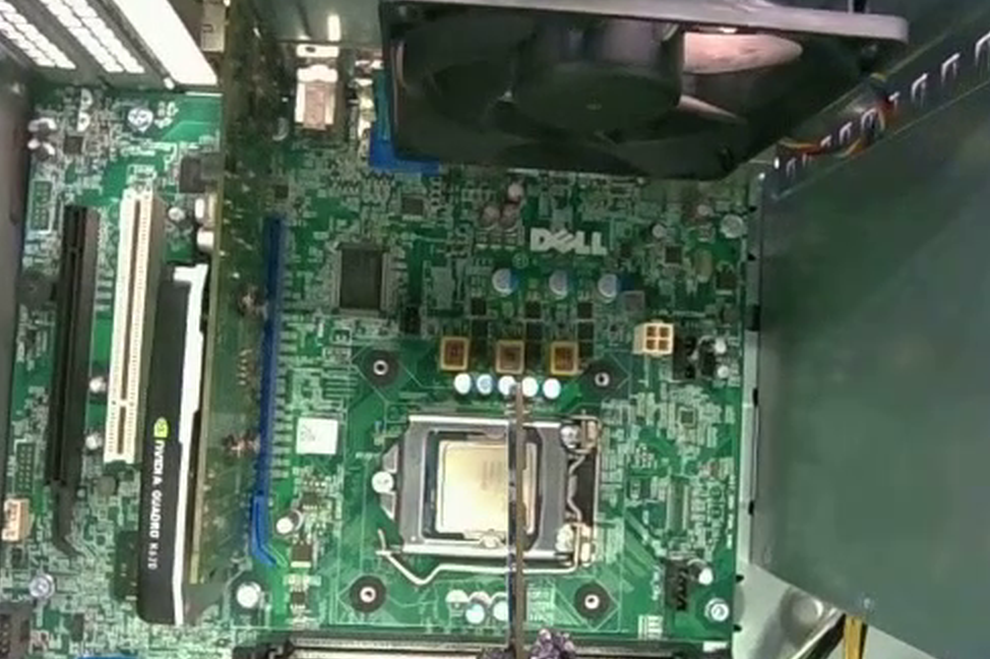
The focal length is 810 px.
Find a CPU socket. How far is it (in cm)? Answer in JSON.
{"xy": [442, 487], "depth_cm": 26.5}
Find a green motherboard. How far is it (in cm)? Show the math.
Position in the image: (375, 310)
Endpoints: (11, 424), (736, 491)
Size in the image = √((736 - 11)² + (491 - 424)²) = 728 px
Real size ≈ 24.2 cm
Depth = focal length · real size / size in the image = 810 · 24.2 / 728 = 26.9 cm
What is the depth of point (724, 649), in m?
0.271
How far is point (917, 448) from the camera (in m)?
0.193
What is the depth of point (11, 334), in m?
0.263
